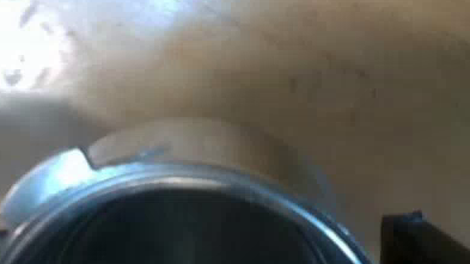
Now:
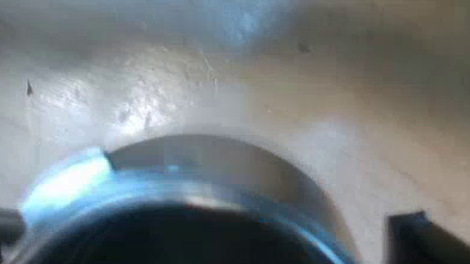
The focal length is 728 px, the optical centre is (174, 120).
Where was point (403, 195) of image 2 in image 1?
out of view
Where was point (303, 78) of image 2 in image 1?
hidden
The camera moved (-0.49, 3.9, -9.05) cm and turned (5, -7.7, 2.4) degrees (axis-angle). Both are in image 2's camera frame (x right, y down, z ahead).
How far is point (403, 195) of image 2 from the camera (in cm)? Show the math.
Same point in image 1: out of view, so can't triangulate
Depth by eye ≈ 24.5 cm
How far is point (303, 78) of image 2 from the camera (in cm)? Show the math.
Same point in image 1: hidden, so can't triangulate
Depth by eye ≈ 24.5 cm
